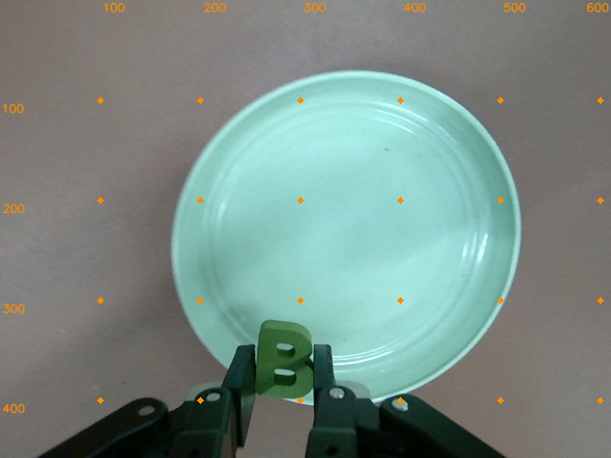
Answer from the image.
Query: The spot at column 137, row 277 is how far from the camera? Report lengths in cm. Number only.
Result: 22.7
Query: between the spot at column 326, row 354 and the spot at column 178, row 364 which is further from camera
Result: spot at column 178, row 364
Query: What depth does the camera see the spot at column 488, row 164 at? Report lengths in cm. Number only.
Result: 20.5
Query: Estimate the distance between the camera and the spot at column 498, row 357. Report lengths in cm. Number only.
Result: 26.6
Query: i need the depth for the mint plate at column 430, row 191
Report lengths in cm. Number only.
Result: 22.3
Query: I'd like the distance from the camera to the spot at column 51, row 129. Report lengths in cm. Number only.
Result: 20.0
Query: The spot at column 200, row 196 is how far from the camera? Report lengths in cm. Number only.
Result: 19.8
